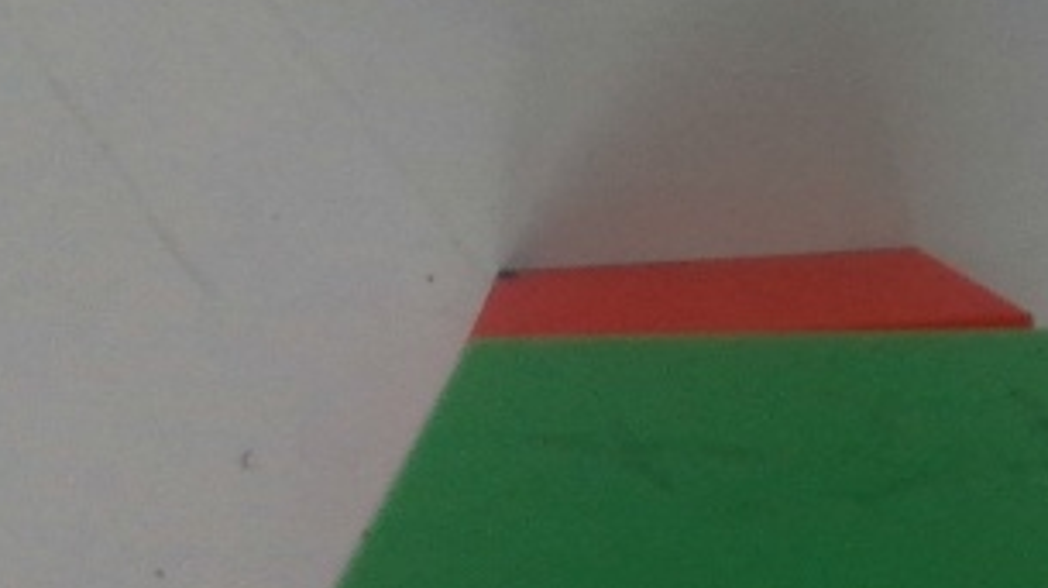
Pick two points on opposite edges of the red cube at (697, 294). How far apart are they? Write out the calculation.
True size ≈ 5.5 cm
Opposite edges: (485, 300), (983, 287)
Size in the image = √((983 - 485)² + (300 - 287)²) = 498 px
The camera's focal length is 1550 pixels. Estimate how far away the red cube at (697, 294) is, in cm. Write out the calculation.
Depth = focal length × true size / size in the image = 1550 × 5.5 / 498 = 17.1 cm
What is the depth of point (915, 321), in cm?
16.2
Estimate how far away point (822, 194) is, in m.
0.177
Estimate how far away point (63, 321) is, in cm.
17.3
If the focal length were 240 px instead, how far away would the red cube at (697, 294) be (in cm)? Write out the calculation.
Depth = focal length × true size / size in the image = 240 × 5.5 / 498 = 2.7 cm
